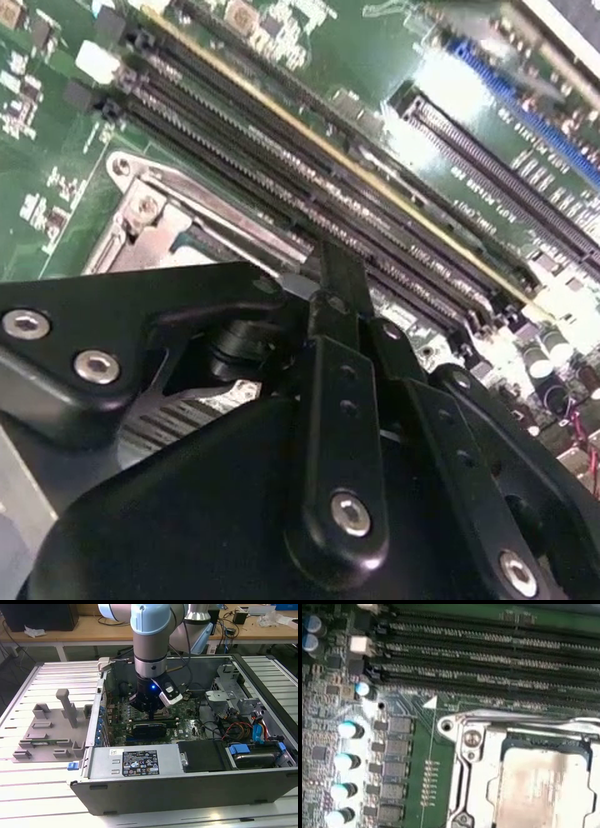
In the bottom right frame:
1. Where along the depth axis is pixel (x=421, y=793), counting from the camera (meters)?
I'd estimate 0.174 meters.
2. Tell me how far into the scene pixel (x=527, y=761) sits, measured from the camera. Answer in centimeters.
Approximately 16.8 centimeters.
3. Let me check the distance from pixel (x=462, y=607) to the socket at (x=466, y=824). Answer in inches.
Somewhere around 4.1 inches.
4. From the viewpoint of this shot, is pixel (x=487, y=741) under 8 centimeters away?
no
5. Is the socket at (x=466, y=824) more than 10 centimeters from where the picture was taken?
yes
